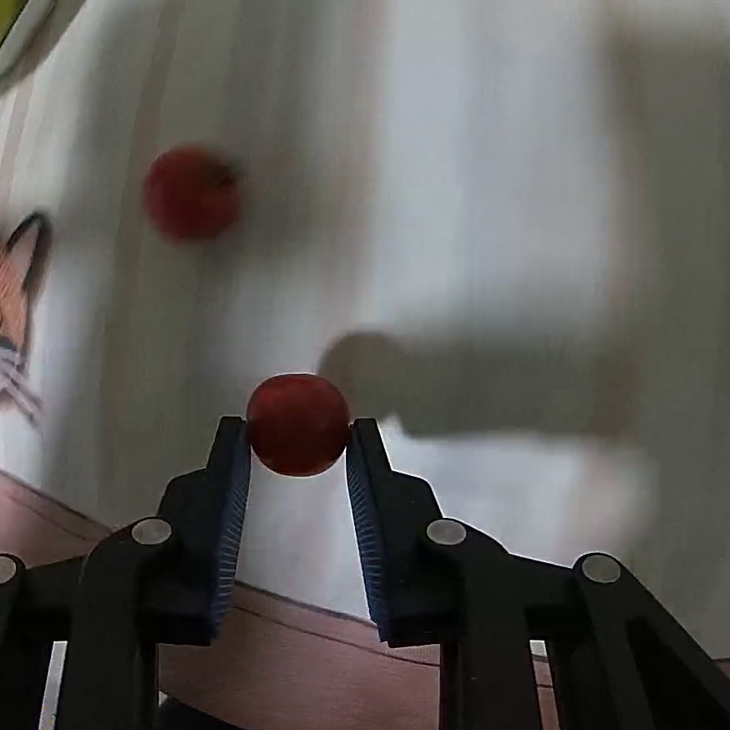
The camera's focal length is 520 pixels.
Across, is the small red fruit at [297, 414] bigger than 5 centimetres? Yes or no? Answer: No
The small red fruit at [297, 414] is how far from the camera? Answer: The small red fruit at [297, 414] sits about 0.112 metres away.
